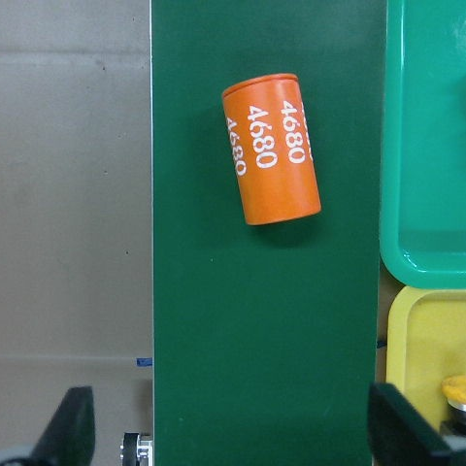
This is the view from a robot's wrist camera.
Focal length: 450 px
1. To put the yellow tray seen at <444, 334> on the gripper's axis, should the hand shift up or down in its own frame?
Down
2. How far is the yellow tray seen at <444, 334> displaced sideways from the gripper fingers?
Right by 19.1cm
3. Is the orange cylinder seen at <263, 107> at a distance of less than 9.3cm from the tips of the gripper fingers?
No
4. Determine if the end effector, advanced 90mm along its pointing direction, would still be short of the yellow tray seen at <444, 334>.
Yes
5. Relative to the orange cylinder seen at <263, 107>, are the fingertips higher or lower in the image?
Lower
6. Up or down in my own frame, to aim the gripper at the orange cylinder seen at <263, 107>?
Up
